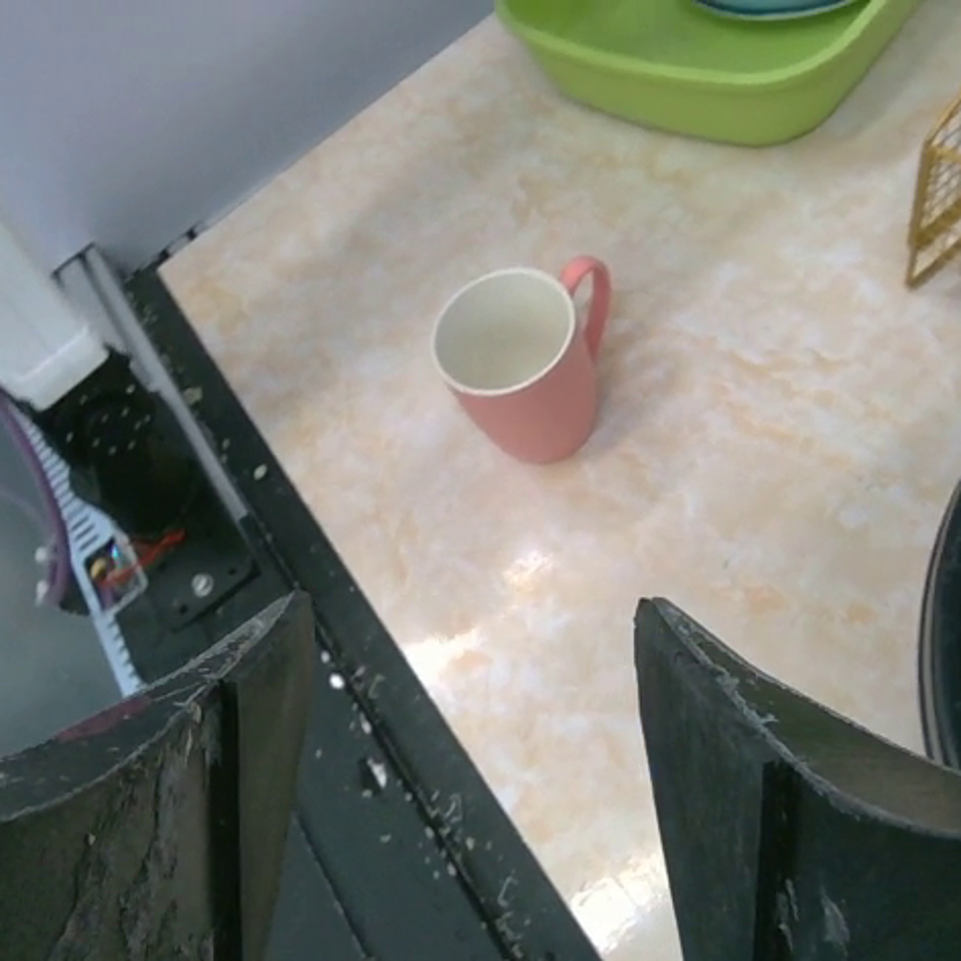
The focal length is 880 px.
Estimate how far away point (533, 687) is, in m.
0.490
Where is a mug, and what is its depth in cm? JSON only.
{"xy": [510, 344], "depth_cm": 52.7}
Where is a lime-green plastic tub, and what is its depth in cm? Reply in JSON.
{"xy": [708, 76], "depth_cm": 53.9}
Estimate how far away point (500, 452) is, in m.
0.563
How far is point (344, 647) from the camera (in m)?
0.541
